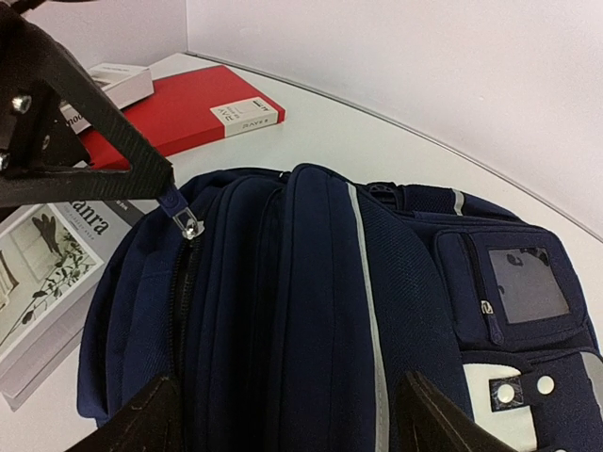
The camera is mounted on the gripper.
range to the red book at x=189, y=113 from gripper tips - 17 inches
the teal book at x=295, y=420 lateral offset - no teal book in this image
